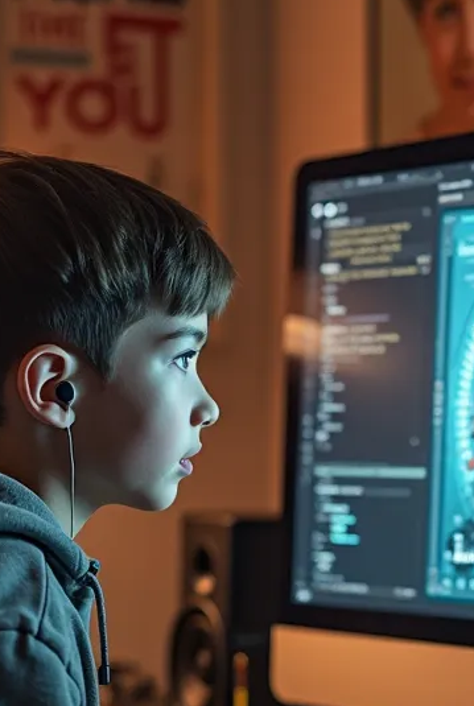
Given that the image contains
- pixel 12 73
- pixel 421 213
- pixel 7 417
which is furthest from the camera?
pixel 12 73

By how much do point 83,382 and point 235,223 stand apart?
4.20ft

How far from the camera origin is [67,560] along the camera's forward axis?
128cm

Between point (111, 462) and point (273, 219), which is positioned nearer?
point (111, 462)

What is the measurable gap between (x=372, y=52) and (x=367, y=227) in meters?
0.79

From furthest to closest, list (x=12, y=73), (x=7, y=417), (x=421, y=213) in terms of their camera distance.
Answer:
(x=12, y=73) → (x=421, y=213) → (x=7, y=417)

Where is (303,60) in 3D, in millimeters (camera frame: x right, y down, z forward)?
(97, -431, 2629)

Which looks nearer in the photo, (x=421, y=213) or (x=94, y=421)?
(x=94, y=421)

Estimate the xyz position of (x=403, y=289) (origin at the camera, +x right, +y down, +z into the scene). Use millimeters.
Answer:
(155, -59, 1657)

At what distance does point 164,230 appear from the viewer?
55.6 inches

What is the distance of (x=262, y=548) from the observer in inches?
76.5

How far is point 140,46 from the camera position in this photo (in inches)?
102

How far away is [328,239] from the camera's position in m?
1.75

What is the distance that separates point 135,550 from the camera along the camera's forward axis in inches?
101

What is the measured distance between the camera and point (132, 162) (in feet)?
8.43

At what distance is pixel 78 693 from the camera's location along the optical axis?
122 centimetres

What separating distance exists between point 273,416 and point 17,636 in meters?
1.52

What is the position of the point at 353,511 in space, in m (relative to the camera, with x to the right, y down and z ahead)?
(0.11, 0.15, 1.68)

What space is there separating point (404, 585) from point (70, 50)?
3.89 feet

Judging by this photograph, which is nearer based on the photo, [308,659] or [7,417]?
[7,417]

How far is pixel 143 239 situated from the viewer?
1.40 metres

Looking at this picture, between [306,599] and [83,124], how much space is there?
3.38 feet

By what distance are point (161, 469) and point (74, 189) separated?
23 cm
